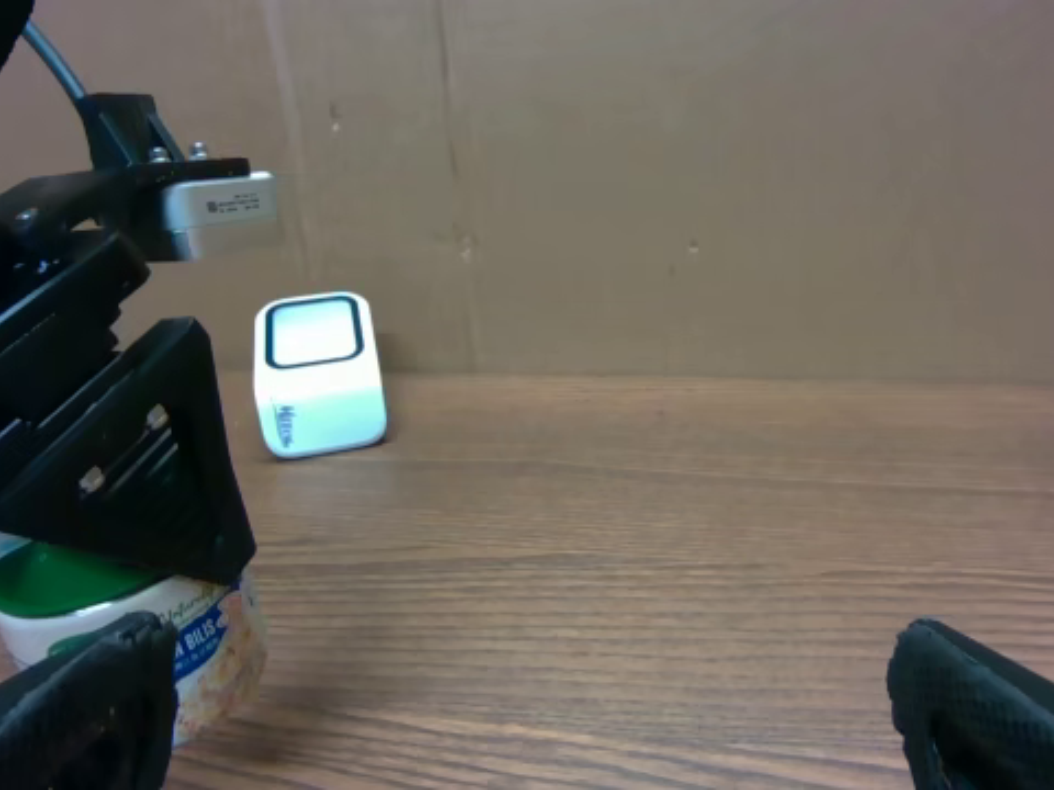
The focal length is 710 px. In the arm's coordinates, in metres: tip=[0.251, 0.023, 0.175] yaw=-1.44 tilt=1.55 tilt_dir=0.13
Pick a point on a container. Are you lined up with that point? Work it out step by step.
Container: at (58, 591)
Spot straight below the gripper: below the image
Error right in the image ~ -0.133 m
Error up in the image ~ 0.075 m
Image right, in the arm's axes = (cos(yaw), sin(yaw)) = (cos(-1.44), sin(-1.44)) = (0.130, -0.991)
Image up, in the arm's axes = (-sin(yaw), cos(yaw)) = (0.991, 0.130)
Move = error right * image right + error up * image up = -0.133 * (0.130, -0.991) + 0.075 * (0.991, 0.130) = (0.057, 0.142) m
Target = tip + move = (0.251, 0.023) + (0.057, 0.142) = (0.308, 0.165) m
Distance to move = sqrt(0.057**2 + 0.142**2) = 0.153 m
Lined up (within 0.02 m)? 0.153 >= 0.02, so no
